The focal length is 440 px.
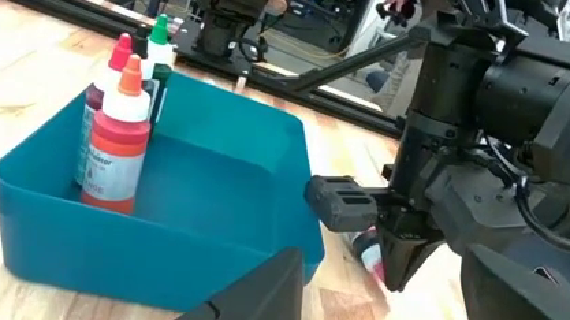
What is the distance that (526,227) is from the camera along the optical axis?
0.262 meters

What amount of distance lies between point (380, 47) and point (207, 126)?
35.1 cm

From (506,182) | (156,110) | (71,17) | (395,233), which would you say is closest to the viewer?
(506,182)

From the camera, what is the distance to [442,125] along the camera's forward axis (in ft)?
0.955

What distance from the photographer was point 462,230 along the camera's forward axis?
266mm

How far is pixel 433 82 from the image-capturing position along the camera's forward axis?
0.291 m

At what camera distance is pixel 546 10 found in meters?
0.277

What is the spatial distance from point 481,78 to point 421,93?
41 mm

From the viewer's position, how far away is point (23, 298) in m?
0.263

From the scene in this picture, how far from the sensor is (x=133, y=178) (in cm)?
32.9

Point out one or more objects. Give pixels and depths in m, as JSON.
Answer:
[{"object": "tray", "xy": [220, 261], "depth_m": 0.263}]

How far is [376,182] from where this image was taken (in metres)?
0.592

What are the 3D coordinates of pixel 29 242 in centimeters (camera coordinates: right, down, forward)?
(-13.7, 4.5, 25.6)

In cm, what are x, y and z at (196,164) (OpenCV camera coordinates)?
(-8.7, 0.6, 46.0)

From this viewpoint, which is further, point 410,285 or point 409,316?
point 410,285

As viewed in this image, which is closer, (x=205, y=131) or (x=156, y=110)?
(x=156, y=110)

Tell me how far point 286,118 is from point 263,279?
40.6cm

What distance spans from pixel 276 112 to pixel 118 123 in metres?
0.206
